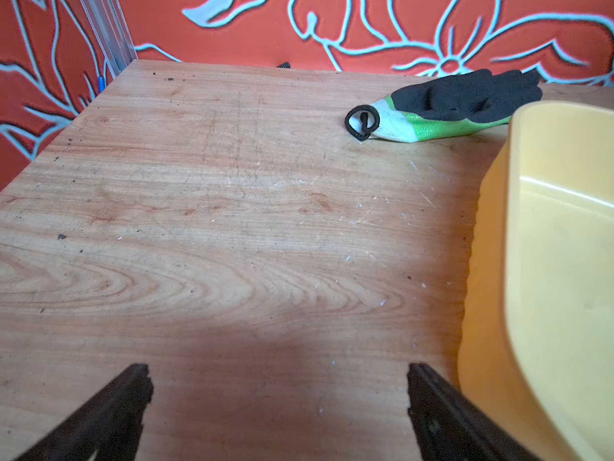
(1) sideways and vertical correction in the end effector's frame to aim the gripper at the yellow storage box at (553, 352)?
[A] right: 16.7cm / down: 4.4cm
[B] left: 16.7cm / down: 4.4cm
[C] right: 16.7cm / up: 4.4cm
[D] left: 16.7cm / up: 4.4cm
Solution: A
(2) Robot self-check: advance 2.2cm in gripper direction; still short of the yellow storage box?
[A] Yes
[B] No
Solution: A
